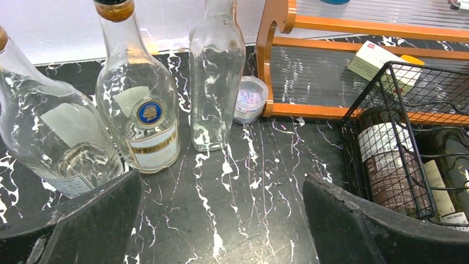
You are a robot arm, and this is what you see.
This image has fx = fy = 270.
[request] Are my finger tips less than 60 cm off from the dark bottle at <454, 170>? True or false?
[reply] True
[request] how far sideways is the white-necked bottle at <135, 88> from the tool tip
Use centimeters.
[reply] Left: 8.2 cm
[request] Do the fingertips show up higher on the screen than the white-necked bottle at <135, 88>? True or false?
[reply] False
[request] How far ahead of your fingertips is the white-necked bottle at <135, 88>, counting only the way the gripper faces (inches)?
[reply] 4.9 in
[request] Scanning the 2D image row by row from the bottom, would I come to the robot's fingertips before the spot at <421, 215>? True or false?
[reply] False
